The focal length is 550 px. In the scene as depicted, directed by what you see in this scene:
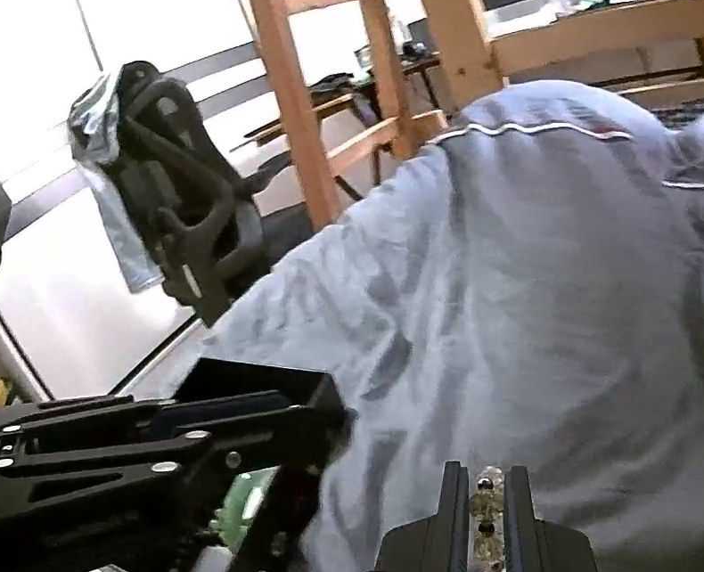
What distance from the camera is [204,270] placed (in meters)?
1.582

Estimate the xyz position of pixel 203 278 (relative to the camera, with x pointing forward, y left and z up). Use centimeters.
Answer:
(159.5, 44.2, 3.0)

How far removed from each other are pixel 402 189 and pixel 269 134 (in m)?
1.727

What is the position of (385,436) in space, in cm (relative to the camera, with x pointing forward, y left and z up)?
(33.9, -2.0, -9.4)

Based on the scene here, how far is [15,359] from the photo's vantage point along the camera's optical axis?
1.794 metres

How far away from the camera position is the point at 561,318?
0.337m

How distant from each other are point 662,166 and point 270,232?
1.296 meters

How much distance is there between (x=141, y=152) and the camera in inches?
57.45

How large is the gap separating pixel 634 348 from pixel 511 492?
0.225 m

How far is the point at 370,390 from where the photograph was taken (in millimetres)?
385

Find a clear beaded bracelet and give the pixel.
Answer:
(490, 542)

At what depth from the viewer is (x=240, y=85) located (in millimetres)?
2681

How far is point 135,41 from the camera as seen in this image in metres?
2.226

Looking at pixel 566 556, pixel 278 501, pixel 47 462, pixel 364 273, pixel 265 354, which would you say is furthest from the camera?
pixel 364 273

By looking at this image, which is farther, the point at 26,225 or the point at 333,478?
the point at 26,225

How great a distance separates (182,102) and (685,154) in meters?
1.269

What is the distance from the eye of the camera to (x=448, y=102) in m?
2.219

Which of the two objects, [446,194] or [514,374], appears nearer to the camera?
[514,374]

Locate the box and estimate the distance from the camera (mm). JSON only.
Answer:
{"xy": [257, 534], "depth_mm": 279}
